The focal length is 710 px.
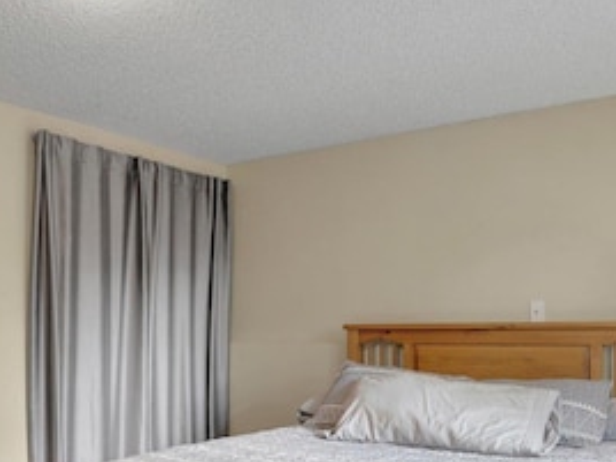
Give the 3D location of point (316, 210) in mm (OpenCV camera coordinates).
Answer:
(33, -104, 4221)

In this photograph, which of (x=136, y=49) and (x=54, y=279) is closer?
(x=136, y=49)

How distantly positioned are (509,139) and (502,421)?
155 cm

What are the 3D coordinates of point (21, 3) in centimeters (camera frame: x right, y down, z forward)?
(-94, -73, 234)

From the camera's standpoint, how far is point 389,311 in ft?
12.8

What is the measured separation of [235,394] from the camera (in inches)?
171

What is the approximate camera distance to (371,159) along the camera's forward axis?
13.3 feet

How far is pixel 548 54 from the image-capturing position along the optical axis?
2.91 m

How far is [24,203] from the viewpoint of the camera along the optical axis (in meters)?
3.32

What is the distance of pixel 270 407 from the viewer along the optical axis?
422 centimetres

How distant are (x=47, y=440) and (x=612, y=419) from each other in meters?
2.49

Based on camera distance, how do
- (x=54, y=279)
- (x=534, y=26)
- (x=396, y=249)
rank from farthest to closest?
(x=396, y=249) > (x=54, y=279) > (x=534, y=26)

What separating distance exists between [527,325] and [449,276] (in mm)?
500

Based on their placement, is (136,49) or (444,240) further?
(444,240)

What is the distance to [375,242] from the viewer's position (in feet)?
13.1

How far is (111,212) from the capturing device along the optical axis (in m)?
3.68

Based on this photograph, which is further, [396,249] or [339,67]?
[396,249]

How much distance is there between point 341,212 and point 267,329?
0.85 meters

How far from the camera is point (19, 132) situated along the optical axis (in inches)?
132

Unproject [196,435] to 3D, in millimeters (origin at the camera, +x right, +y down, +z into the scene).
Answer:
(-673, 1229, 4074)

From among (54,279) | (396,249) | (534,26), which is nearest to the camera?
(534,26)

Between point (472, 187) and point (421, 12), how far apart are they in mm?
1406

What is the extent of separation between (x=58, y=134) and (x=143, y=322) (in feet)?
3.52
